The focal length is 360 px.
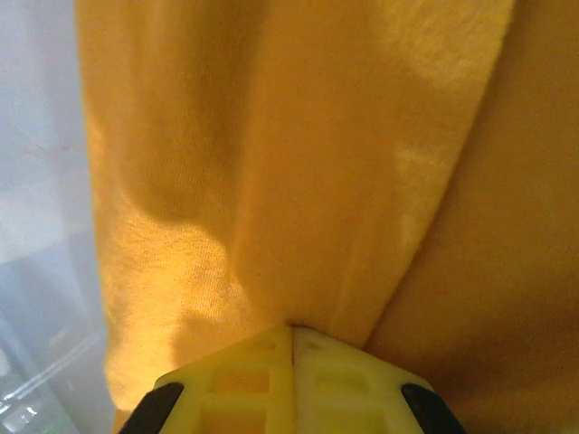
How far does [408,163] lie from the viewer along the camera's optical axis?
0.07 m

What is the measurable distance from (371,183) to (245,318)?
2.06 inches

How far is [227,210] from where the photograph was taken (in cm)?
8.9

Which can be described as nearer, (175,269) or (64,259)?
(175,269)

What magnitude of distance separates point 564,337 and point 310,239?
51 millimetres

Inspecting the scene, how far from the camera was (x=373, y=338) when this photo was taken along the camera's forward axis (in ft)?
0.28

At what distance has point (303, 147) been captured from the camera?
0.239ft

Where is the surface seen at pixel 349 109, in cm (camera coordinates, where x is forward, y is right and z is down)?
(6.6, 1.1, -2.0)

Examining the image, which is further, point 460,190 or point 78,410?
point 78,410

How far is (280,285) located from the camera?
0.287 ft

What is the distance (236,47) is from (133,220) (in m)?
0.05

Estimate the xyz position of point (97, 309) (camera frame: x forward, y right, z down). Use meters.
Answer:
(0.140, -0.076, 0.037)

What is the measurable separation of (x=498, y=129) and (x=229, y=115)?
2.03 inches

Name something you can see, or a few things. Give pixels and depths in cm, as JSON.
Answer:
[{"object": "cloth", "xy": [299, 163], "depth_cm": 7.4}]

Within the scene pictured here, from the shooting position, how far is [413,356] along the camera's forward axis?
80mm

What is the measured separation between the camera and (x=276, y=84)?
0.07m

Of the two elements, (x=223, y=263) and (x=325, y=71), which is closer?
(x=325, y=71)

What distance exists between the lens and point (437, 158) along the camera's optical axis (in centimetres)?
6.2
